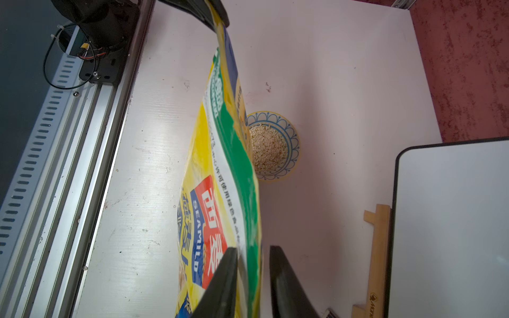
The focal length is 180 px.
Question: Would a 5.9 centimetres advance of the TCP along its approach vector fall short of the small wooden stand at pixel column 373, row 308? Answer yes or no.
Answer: yes

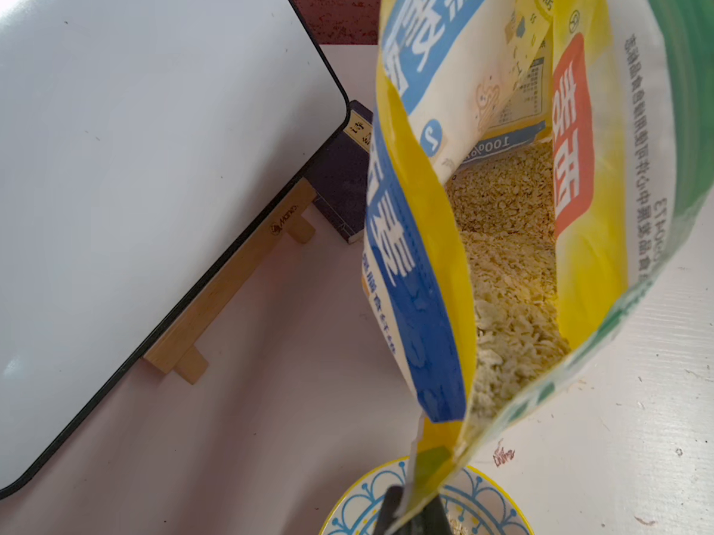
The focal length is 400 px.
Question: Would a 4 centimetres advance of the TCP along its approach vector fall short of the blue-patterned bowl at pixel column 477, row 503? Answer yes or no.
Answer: yes

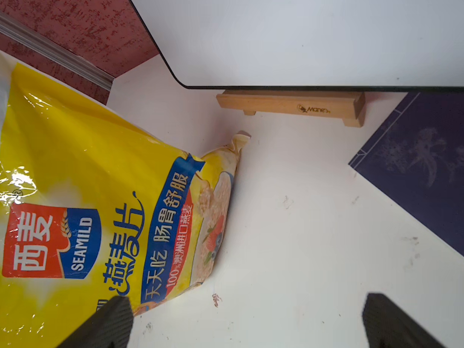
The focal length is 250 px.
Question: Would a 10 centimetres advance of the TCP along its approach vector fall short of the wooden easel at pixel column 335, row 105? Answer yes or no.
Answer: yes

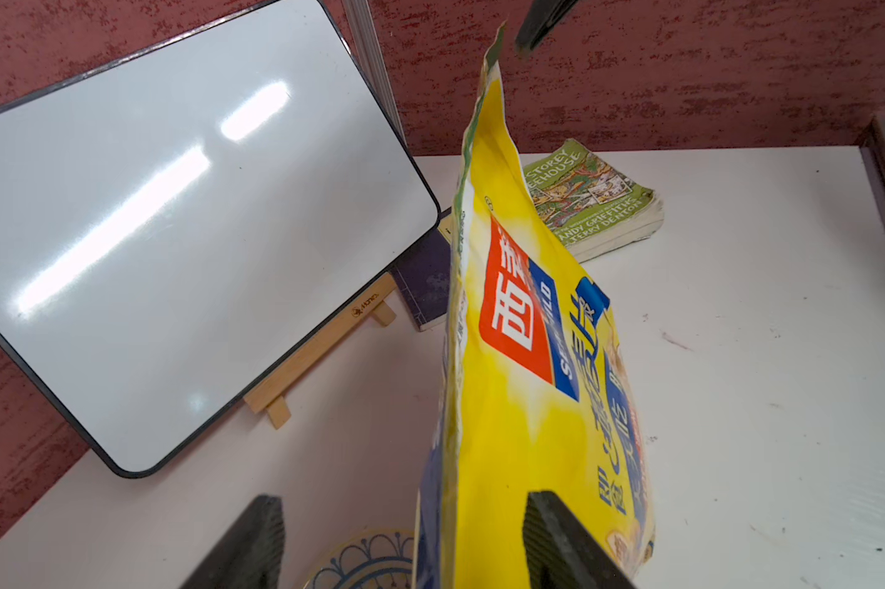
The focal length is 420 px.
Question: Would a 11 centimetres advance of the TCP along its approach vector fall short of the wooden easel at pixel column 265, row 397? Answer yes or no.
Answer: yes

